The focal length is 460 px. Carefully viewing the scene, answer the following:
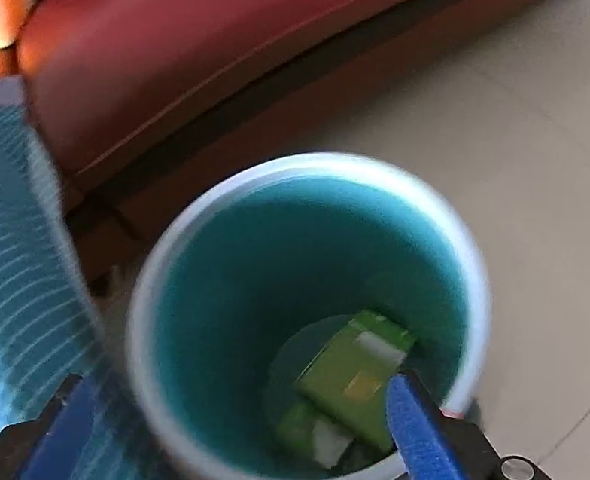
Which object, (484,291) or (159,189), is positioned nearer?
(484,291)

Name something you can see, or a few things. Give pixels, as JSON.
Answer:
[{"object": "blue trash bin", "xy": [308, 331]}]

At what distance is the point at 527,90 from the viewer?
878mm

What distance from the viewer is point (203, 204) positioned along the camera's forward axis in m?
0.333

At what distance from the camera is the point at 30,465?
70 millimetres

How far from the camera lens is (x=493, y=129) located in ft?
2.772

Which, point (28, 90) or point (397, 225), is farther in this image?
point (28, 90)

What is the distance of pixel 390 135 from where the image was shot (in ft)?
2.915

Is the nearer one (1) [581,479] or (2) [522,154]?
(1) [581,479]

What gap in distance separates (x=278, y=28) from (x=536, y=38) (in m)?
0.767

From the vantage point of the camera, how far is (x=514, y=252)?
710 mm

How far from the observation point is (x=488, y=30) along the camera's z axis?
39.08 inches

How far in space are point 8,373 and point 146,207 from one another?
46.5 centimetres

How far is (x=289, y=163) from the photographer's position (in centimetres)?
33.5

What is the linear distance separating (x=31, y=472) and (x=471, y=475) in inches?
3.30

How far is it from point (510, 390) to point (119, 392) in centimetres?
55.3

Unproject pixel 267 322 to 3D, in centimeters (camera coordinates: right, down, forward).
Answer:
(-2.7, 8.2, 45.6)

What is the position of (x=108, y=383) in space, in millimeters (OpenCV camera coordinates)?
(-128, 99, 292)
